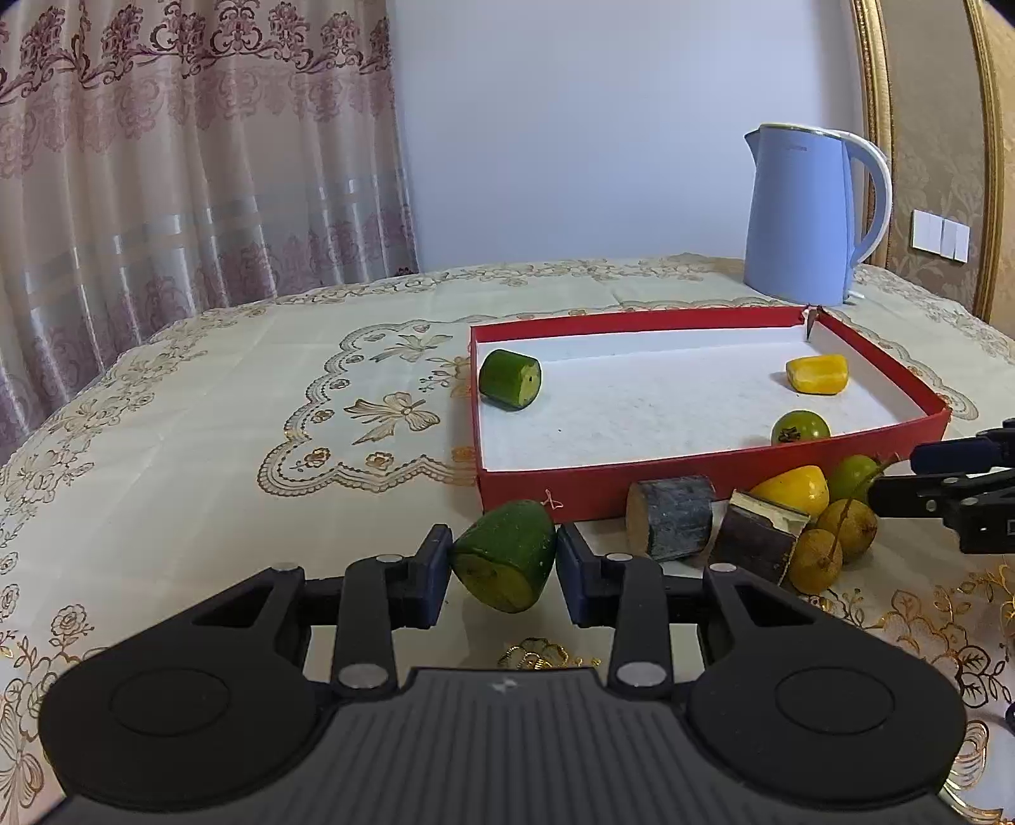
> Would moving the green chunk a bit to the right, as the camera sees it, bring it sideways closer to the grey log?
yes
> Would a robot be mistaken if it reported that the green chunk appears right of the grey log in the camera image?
yes
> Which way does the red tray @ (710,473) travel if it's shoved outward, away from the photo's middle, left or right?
right
